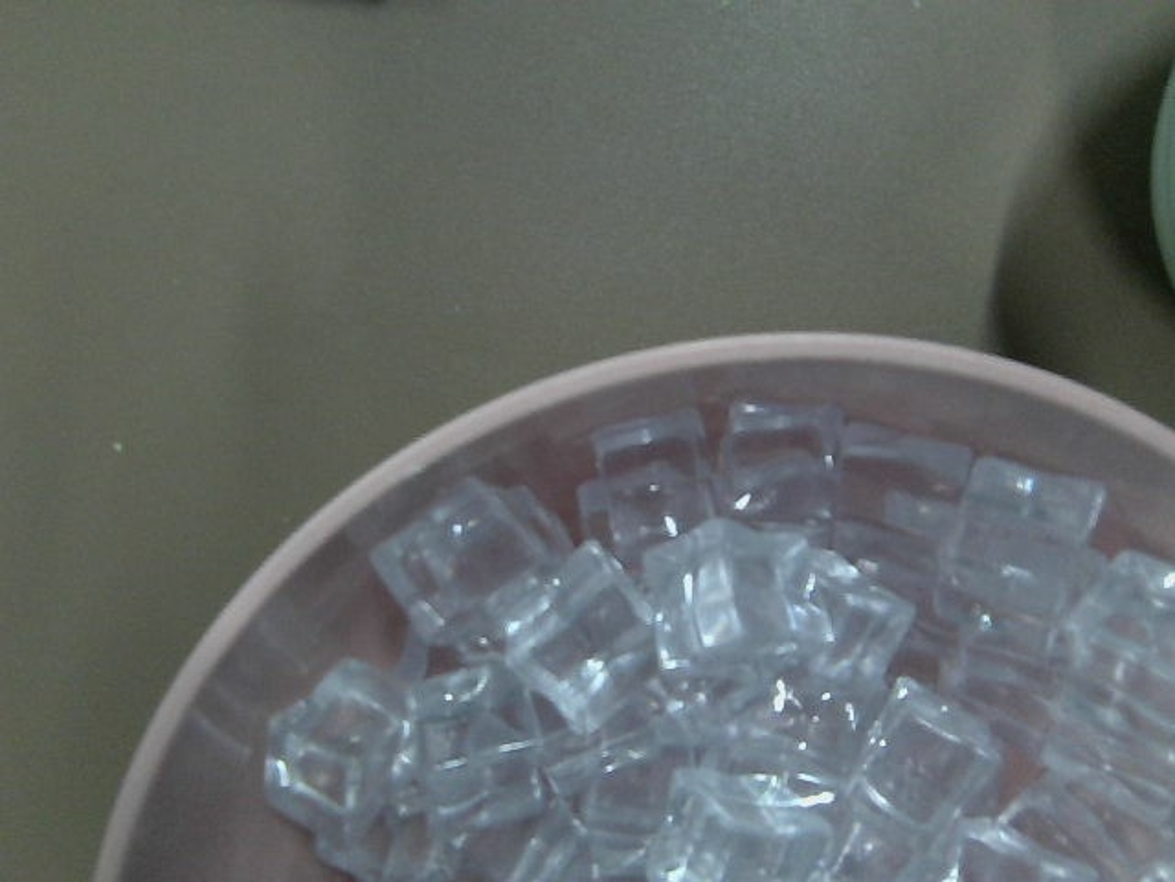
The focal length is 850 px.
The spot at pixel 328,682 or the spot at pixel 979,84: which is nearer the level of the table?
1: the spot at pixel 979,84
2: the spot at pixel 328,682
1
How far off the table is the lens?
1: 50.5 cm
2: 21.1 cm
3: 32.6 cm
2
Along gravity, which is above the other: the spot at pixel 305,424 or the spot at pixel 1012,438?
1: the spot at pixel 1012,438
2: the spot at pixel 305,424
1
